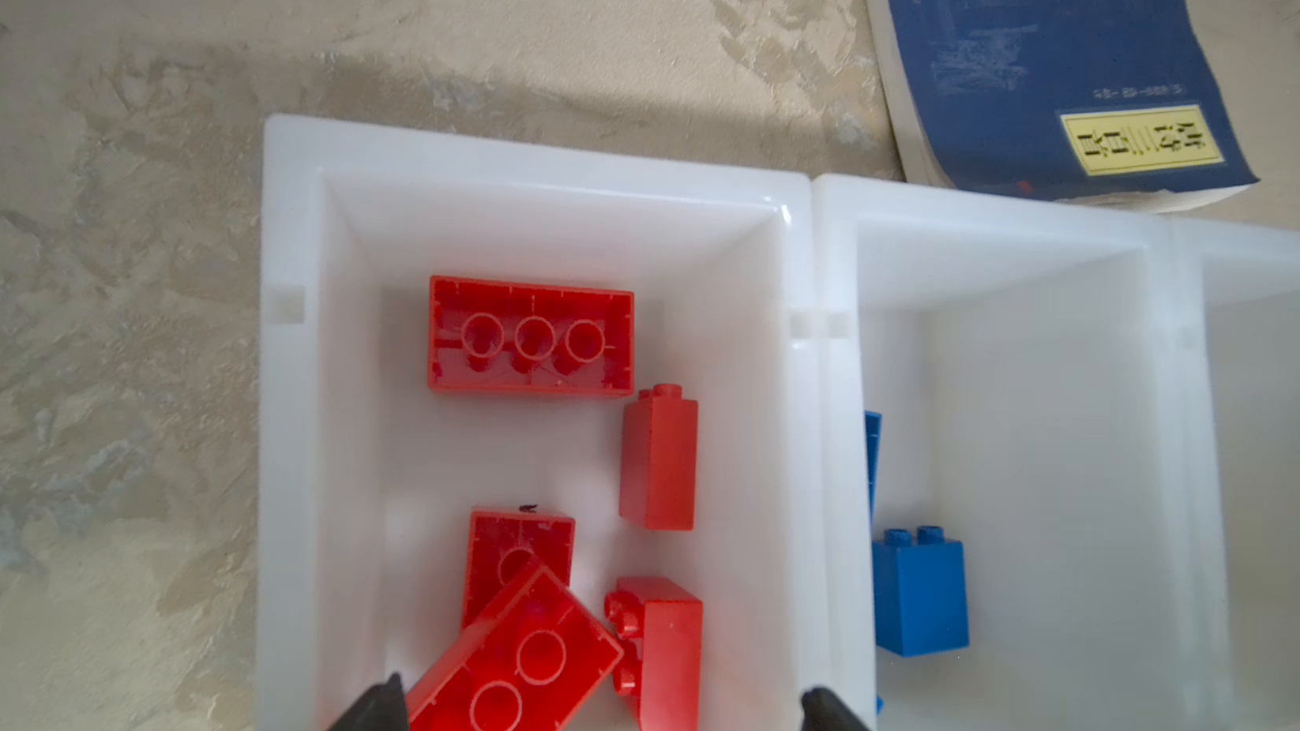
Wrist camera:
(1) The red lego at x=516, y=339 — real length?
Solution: 6.4 cm.
